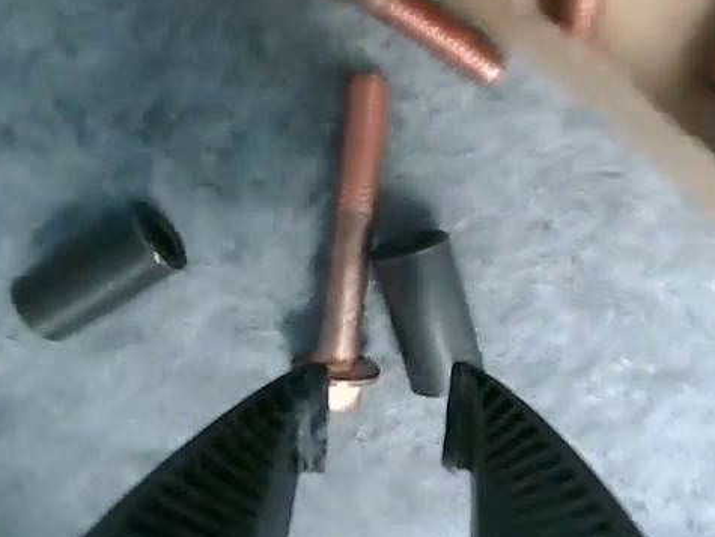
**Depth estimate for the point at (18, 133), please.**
Roughly 154 mm.

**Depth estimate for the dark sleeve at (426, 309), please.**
Roughly 151 mm.

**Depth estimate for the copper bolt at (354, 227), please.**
Roughly 151 mm.

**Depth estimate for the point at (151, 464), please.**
Roughly 174 mm.

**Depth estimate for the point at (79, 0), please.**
Roughly 147 mm.

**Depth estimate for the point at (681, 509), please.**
Roughly 173 mm.

